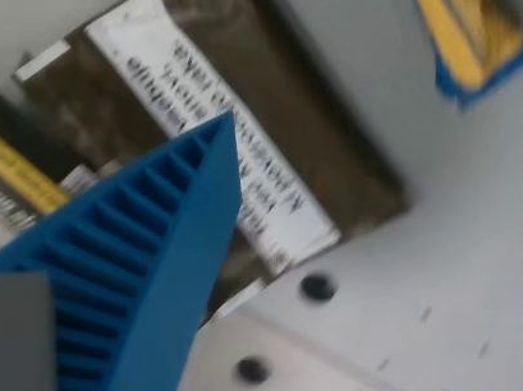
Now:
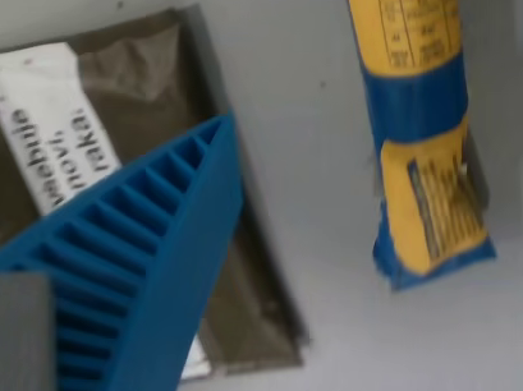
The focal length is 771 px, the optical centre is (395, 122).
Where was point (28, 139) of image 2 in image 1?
[145, 81]
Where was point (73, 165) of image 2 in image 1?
[185, 89]
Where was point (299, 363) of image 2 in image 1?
[408, 209]
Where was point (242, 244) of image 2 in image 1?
[333, 117]
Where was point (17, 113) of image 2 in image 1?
[130, 61]
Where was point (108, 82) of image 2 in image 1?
[190, 11]
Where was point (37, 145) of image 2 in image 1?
[153, 83]
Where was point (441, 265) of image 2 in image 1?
[493, 74]
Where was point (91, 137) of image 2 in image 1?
[192, 61]
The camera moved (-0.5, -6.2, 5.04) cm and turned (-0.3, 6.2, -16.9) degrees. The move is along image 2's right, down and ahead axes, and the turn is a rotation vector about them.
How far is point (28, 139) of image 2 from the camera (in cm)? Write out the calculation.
In image 1: (145, 81)
Lens distortion: small
With the camera's turn undone = (145, 81) rotated by (0.3, -6.2, 16.9) degrees = (75, -11)
Parallax in y = -11 − 139 = -150 px
Pixels from centre = -11 − 122 = -133 px
Depth = (focal length × move down − pixels from centre × move ahead) / parallax = (771 × (-6.2) − (-133) × 5.04) / (-150) = (-4780.2 − (-670.32)) / (-150) = -4109.88 / (-150) = 27.4 cm
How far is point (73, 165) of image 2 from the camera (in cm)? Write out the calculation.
In image 1: (185, 89)
Lens distortion: small
With the camera's turn undone = (185, 89) rotated by (0.3, -6.2, 16.9) degrees = (114, 9)
Parallax in y = 9 − 165 = -156 px
Pixels from centre = 9 − 122 = -113 px
Depth = (focal length × move down − pixels from centre × move ahead) / parallax = (771 × (-6.2) − (-113) × 5.04) / (-156) = (-4780.2 − (-569.52)) / (-156) = -4210.68 / (-156) = 27.0 cm
